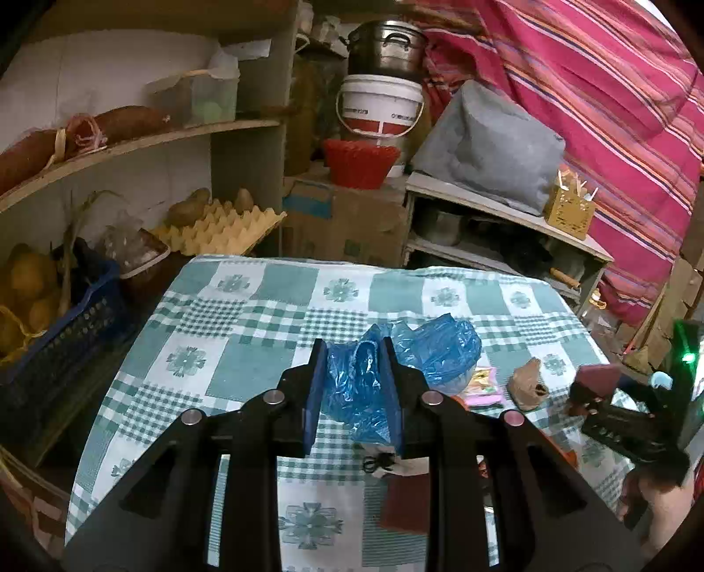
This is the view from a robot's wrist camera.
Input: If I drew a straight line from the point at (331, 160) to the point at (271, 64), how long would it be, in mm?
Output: About 333 mm.
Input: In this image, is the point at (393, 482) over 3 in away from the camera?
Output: Yes.
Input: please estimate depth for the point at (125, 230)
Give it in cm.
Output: About 38.0 cm.
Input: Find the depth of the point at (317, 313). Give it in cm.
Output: About 34.1 cm.
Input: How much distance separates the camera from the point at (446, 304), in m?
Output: About 0.387 m.
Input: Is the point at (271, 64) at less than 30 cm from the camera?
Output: No.
